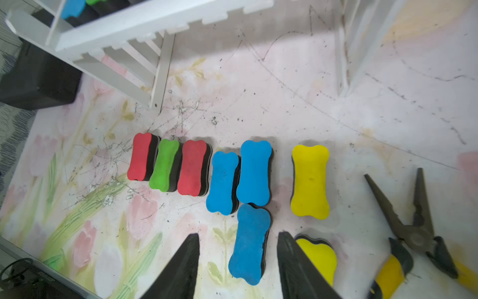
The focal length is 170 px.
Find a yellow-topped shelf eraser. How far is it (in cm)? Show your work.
Pixel: (309, 203)
Edge pixels: (294, 182), (325, 182)
Size in the image = 325 − 294 = 31 px
Real size ≈ 3.0 cm
Depth = focal length × real size / size in the image = 170 × 3.0 / 31 = 16.5 cm
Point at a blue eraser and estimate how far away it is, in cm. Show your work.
Pixel: (253, 192)
Edge pixels: (240, 172), (269, 173)
Size in the image = √((269 − 240)² + (173 − 172)²) = 29 px
Real size ≈ 3.4 cm
Depth = focal length × real size / size in the image = 170 × 3.4 / 29 = 19.9 cm
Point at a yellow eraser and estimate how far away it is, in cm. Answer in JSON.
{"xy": [317, 249], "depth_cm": 16.0}
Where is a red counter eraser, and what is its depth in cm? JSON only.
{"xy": [145, 141], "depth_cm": 26.5}
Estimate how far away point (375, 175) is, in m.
0.17
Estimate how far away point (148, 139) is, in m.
0.26
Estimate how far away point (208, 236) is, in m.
0.22
